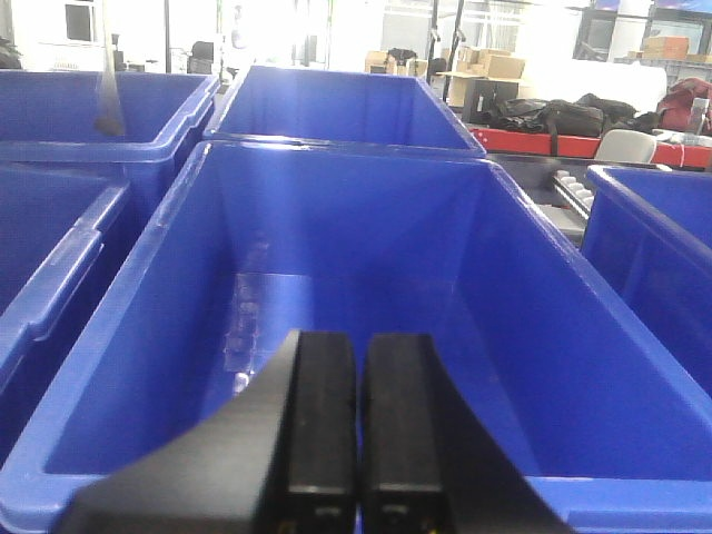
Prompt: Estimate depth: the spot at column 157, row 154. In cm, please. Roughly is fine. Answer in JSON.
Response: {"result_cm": 53}

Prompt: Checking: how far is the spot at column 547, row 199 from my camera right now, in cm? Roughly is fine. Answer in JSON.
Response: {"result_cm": 118}

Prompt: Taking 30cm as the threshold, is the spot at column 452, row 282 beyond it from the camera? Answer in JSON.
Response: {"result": true}

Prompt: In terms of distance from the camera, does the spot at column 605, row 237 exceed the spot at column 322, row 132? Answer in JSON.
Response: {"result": false}

